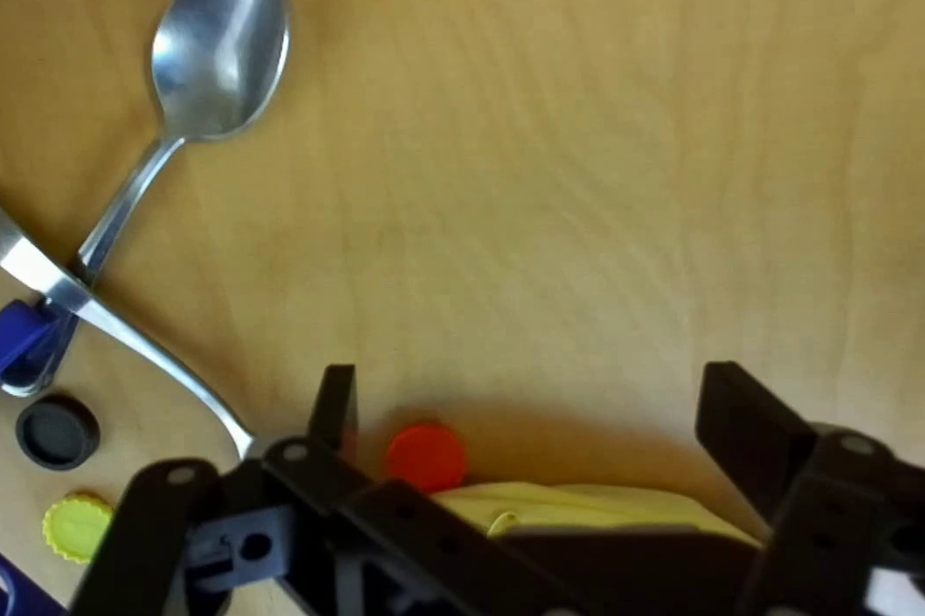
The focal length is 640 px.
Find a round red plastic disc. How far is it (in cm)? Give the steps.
Pixel: (425, 458)
Edge pixels: (385, 457), (465, 457)
Size in pixels = 465 - 385 = 80 px
True size: about 3.2 cm
Distance = focal length * true size / size in pixels = 640 * 3.2 / 80 = 25.6 cm
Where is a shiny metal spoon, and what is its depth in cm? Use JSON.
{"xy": [219, 65], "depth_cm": 21.1}
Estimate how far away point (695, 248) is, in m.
0.225
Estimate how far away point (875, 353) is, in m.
0.230
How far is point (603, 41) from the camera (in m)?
0.208
